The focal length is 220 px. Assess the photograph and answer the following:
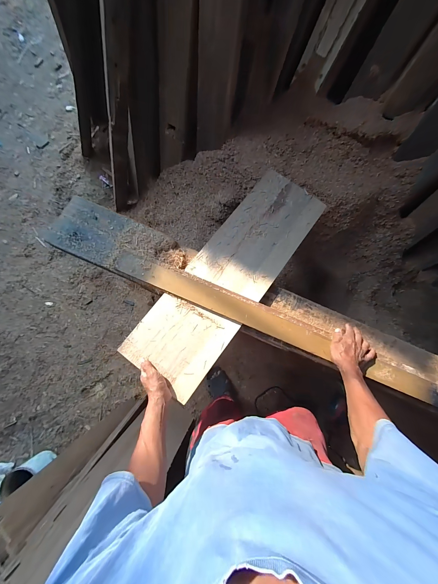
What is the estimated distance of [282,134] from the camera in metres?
0.839

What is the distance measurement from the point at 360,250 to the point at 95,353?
5.208ft

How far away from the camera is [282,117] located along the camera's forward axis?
32.42 inches

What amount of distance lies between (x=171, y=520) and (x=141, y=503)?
15.6 cm

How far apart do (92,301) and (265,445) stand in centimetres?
139.8

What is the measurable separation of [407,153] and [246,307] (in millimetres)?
815

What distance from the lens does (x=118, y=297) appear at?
1.438 m

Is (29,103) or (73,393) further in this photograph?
(29,103)

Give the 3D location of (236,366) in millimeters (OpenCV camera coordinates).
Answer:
(107, 471, 1376)

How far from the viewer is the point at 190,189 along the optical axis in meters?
1.049

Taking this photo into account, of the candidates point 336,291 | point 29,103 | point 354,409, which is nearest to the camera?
point 354,409

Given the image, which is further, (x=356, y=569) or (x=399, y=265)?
(x=399, y=265)

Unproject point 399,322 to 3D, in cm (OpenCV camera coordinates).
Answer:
(100.1, 17.1, 121.4)

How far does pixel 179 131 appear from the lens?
3.062ft

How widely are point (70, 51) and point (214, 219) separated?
3.723ft

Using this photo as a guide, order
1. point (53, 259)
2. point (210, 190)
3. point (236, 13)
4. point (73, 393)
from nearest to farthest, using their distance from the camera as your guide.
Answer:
point (236, 13)
point (210, 190)
point (73, 393)
point (53, 259)

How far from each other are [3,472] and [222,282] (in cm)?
156.4

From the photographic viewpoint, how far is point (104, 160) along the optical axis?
1.590 meters

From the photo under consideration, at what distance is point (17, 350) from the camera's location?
1350 millimetres

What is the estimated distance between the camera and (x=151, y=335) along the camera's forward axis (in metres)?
0.650

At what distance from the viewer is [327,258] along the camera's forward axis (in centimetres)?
103.2

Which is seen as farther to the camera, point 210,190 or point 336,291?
point 336,291

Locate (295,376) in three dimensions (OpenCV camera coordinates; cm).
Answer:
(44.3, 49.2, 127.0)
